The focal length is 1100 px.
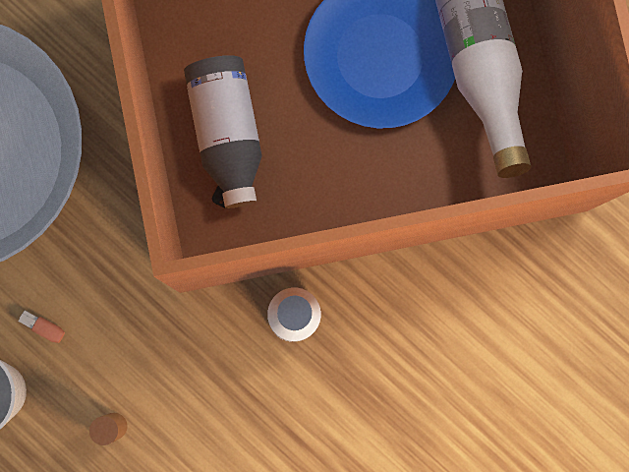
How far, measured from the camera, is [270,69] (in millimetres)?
1067

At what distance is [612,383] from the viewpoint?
3.437 ft

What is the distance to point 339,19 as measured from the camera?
106.4 centimetres

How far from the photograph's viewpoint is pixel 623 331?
3.456 ft

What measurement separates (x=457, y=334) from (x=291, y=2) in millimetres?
360

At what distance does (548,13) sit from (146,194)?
17.21 inches

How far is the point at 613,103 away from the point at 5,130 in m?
0.562

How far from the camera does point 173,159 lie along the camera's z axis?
1054 mm

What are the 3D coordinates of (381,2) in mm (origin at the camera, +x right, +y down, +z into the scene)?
(65, -227, 1068)

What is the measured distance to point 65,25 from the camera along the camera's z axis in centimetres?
106.8

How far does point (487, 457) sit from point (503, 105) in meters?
0.330

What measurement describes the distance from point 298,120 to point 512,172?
0.217 metres

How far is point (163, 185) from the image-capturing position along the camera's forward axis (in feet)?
3.224

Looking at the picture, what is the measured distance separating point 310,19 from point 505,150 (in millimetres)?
245

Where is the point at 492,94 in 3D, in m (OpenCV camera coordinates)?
(0.158, -0.125, 0.977)

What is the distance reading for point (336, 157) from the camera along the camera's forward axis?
3.476 ft

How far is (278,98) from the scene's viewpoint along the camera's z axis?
3.491 feet

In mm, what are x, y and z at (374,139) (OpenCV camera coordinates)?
(58, -94, 1063)
